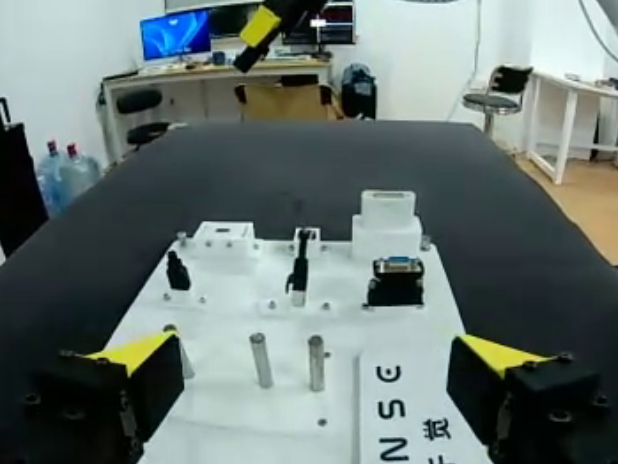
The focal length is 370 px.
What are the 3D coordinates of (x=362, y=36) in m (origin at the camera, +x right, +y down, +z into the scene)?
(0.435, -1.593, 2.732)

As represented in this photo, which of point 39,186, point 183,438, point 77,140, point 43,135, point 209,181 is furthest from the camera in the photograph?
point 77,140

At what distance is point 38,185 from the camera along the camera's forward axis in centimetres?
143.2

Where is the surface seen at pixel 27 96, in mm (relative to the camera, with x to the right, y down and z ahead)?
(-1665, -754, 1624)

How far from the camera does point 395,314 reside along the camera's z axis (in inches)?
10.31

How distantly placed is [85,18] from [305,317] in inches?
108.07

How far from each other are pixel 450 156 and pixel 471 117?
108.15 inches

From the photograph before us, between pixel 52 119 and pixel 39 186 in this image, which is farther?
pixel 52 119

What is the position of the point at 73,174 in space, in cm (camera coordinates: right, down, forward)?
(-121.7, -27.4, 163.5)

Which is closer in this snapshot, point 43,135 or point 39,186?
point 39,186

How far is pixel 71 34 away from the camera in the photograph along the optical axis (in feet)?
6.097

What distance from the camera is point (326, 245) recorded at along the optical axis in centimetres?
34.7

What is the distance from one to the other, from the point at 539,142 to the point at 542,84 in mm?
519

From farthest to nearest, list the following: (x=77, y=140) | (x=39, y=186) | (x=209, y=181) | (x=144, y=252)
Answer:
(x=77, y=140)
(x=39, y=186)
(x=209, y=181)
(x=144, y=252)

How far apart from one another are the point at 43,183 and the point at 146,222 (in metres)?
1.699

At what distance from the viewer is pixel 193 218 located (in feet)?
1.366

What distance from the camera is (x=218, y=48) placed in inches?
107.23

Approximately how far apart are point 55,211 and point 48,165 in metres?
0.258

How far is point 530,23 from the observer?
2199 mm

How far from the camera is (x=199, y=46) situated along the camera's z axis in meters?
2.610

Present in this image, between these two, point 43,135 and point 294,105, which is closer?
point 294,105

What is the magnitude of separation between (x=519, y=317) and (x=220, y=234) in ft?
0.863

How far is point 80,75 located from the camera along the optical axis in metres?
2.045
